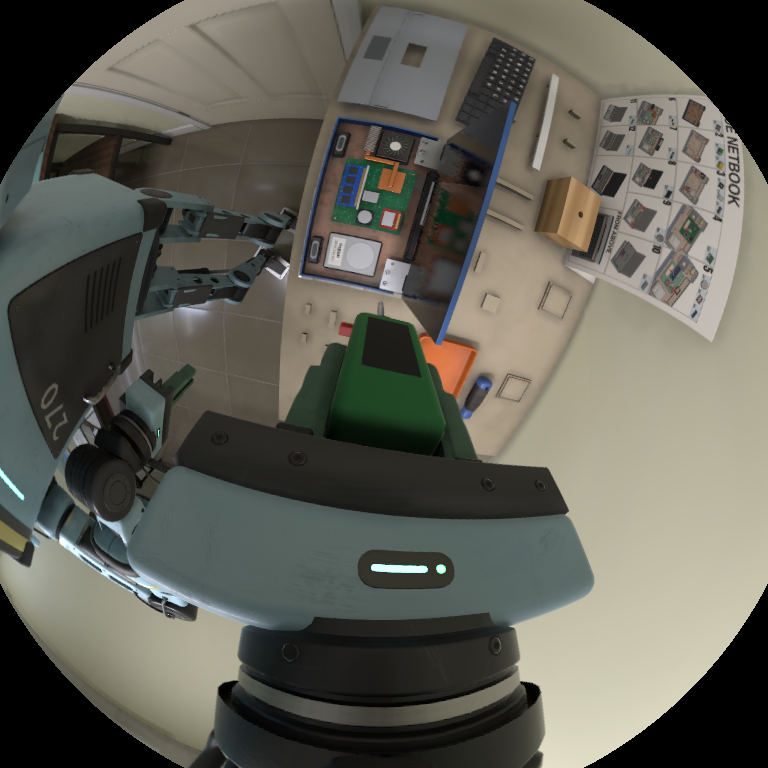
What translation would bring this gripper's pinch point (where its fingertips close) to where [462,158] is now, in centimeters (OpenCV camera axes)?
(9.0, -24.2, 5.2)

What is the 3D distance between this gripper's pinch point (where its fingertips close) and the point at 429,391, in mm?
55

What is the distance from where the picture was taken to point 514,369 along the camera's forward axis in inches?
19.24

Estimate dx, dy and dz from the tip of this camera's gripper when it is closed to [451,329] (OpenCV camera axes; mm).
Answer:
(121, -87, 292)

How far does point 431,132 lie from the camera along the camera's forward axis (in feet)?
0.85

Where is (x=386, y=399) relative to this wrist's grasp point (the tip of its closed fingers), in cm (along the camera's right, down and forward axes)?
(0.3, 1.5, -6.2)

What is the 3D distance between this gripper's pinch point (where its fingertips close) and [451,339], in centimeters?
32.7

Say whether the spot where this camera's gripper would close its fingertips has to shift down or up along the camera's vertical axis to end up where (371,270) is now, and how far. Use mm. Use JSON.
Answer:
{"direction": "up", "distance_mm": 163}

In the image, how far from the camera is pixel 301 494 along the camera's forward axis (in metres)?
0.05

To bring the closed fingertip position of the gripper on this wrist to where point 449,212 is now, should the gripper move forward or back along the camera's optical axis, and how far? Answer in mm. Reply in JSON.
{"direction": "forward", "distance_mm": 83}

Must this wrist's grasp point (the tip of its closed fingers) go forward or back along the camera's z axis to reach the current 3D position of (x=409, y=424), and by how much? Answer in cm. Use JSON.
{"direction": "back", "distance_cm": 6.6}

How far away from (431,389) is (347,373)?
0.03m

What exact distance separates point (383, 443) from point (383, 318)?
0.323 ft

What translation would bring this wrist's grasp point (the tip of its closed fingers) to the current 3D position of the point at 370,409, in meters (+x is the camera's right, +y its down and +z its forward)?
(-0.002, 0.018, -0.067)

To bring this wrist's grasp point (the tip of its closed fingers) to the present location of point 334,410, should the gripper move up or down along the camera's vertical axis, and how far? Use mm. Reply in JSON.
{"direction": "down", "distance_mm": 18}

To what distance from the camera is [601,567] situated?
236 mm

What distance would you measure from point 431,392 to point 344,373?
1.38 inches

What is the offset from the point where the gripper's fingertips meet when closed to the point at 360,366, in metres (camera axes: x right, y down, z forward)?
(-0.007, 0.003, -0.047)

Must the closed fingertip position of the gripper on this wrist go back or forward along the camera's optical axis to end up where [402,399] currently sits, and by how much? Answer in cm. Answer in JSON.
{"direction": "back", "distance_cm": 5.9}

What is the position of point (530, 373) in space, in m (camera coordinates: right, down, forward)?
(0.311, -0.022, 0.494)
